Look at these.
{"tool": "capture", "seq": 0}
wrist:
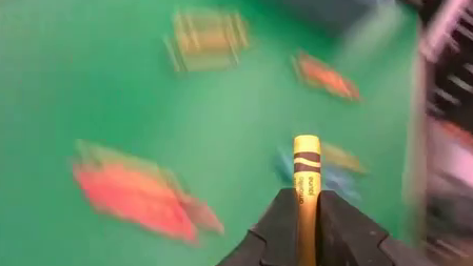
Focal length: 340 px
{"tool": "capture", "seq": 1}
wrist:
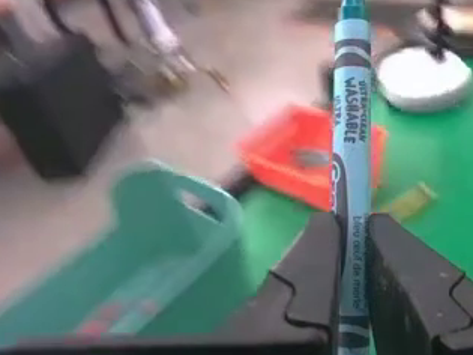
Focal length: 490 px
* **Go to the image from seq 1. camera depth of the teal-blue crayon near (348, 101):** 0.104 metres.
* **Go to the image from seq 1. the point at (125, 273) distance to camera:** 0.539 metres.
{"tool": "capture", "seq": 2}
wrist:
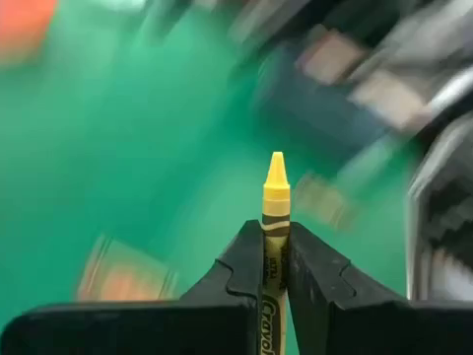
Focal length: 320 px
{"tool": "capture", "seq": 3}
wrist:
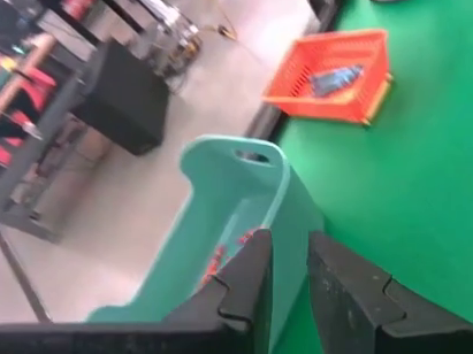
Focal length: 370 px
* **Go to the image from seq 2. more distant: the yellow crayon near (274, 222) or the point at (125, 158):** The point at (125, 158).
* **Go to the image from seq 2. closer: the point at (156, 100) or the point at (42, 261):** The point at (42, 261).
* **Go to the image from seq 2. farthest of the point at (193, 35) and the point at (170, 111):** The point at (193, 35).
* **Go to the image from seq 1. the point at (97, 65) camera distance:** 2.750 metres.
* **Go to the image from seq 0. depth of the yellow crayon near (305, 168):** 0.103 metres.
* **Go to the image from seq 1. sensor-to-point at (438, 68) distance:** 0.660 metres.
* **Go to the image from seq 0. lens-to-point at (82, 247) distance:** 0.263 metres.
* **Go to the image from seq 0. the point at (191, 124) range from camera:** 0.343 metres.
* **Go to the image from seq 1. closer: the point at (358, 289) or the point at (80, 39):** The point at (358, 289).
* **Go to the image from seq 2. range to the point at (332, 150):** 0.463 metres.
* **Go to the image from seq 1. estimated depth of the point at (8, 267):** 2.159 metres.
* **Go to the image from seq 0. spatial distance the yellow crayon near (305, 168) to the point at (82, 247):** 0.222 metres.
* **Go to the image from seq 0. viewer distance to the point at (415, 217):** 0.378 metres.
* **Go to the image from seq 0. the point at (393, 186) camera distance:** 0.390 metres.
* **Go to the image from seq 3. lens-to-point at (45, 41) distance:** 2.483 metres.
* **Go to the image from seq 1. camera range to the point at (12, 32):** 2.881 metres.
